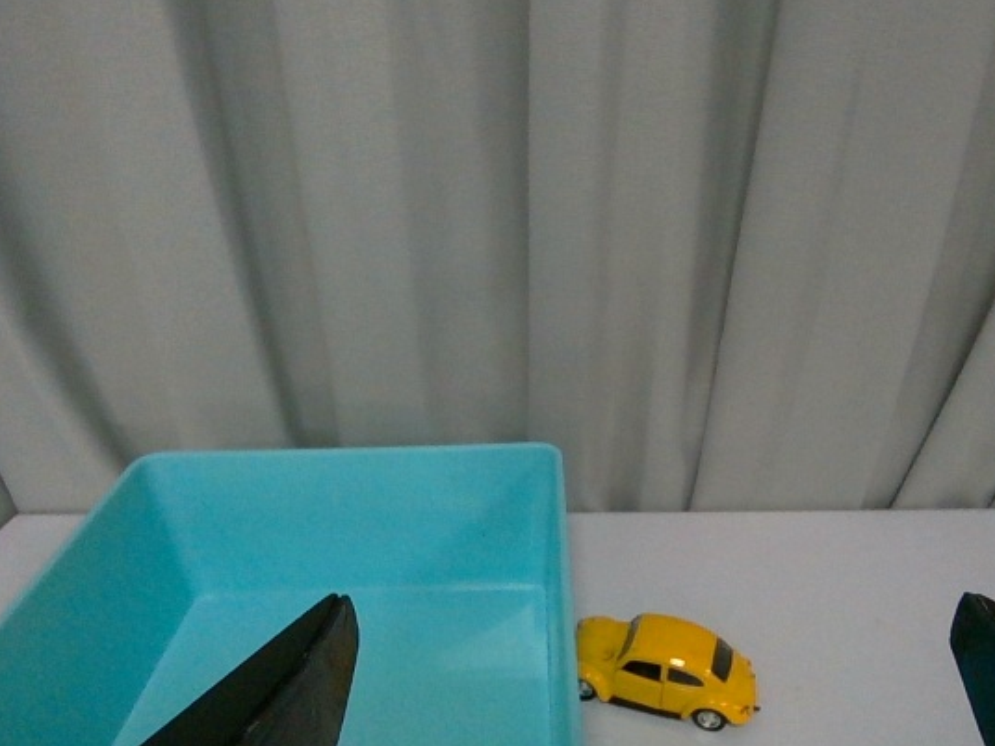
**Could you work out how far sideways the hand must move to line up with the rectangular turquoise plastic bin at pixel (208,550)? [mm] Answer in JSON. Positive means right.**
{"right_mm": -231}

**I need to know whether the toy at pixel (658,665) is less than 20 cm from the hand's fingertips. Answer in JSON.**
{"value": false}

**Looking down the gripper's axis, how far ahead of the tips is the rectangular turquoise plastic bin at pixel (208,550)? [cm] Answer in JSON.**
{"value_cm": 27.8}

